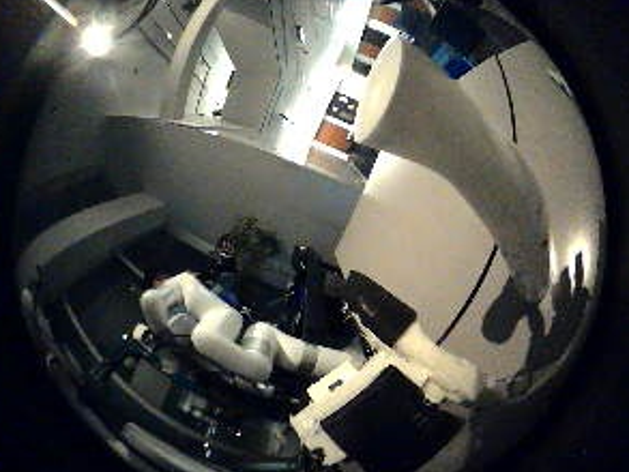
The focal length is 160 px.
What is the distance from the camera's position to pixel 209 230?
2.44m

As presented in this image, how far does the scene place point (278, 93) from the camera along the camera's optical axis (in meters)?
3.11

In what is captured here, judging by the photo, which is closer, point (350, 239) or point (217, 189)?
point (350, 239)

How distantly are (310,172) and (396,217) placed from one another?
1641mm

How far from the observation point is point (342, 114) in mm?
4809

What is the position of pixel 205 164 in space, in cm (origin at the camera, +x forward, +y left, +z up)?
(193.1, 158.5, 103.9)

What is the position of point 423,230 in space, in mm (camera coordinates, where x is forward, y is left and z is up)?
(333, -253, 11)

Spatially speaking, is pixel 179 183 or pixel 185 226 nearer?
pixel 179 183

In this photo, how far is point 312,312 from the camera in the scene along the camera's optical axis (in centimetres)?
66.3

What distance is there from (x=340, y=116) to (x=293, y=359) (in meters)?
6.45

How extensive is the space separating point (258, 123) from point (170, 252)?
137.85 inches

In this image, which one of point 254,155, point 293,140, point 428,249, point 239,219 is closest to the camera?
point 428,249

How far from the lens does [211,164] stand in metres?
1.93

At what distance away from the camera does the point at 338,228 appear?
2223 millimetres

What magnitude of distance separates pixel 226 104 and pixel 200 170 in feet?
9.11

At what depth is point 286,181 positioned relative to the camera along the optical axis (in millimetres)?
1986

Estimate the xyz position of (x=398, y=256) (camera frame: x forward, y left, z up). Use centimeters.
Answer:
(39.4, -21.7, -5.4)

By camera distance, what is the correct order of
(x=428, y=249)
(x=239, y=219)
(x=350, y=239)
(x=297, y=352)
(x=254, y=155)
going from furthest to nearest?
(x=239, y=219), (x=254, y=155), (x=350, y=239), (x=297, y=352), (x=428, y=249)

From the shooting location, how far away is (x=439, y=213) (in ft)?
0.98

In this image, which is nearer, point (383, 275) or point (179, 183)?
point (383, 275)

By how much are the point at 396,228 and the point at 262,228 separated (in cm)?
211.7

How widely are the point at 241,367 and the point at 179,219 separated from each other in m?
3.22

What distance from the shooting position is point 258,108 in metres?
3.20
